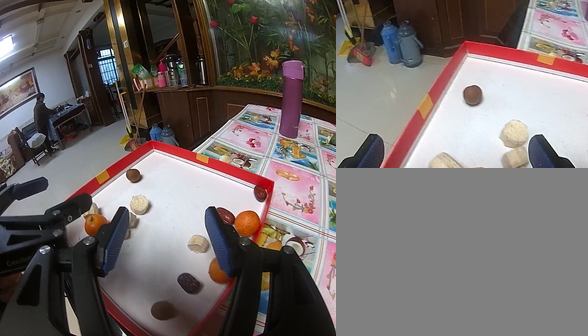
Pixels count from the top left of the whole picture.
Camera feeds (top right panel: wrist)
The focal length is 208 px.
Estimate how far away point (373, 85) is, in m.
1.555
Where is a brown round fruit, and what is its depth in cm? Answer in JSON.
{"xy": [472, 94], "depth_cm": 24.1}
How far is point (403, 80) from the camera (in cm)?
156.9
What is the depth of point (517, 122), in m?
0.206
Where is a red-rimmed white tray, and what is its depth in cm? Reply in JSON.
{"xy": [525, 56], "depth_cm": 29.4}
